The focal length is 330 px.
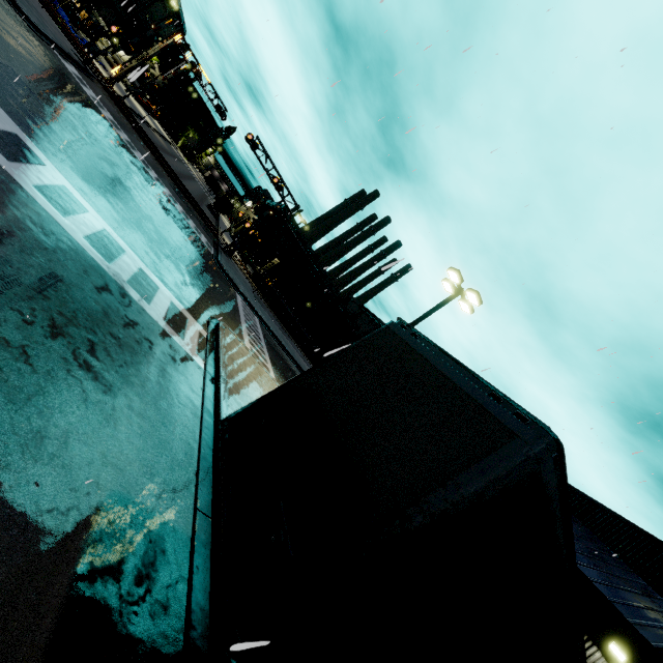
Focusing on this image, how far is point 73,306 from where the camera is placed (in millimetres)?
6301

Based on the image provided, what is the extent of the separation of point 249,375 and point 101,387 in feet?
25.4

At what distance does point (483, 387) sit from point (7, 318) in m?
6.36

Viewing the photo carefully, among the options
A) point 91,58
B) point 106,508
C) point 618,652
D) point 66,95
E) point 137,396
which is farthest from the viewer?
point 91,58

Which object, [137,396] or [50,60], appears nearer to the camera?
[137,396]

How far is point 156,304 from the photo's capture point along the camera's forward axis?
10.0 m

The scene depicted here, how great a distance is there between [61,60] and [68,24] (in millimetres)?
20767

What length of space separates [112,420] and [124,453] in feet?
1.98

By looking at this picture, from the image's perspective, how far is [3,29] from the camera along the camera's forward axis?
1324cm

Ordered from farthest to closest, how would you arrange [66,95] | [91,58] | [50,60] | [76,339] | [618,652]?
[91,58] > [50,60] > [66,95] > [618,652] > [76,339]

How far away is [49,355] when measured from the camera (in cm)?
503

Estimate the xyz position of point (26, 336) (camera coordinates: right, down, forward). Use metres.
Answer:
(-4.48, 0.07, 4.87)

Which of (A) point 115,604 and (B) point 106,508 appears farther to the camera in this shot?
(B) point 106,508

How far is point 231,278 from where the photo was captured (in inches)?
1016

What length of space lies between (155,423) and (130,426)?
0.72 metres

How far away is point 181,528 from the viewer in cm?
529

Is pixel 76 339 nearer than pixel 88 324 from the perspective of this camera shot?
Yes

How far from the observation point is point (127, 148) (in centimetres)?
2178

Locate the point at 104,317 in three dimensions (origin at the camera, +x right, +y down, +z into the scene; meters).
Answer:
(-4.81, -0.30, 7.01)

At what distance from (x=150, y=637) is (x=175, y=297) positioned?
10054 mm

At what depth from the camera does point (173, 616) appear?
4.23m

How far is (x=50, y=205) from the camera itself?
789cm

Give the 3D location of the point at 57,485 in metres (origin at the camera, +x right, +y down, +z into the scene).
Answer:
(-3.25, 1.82, 3.93)
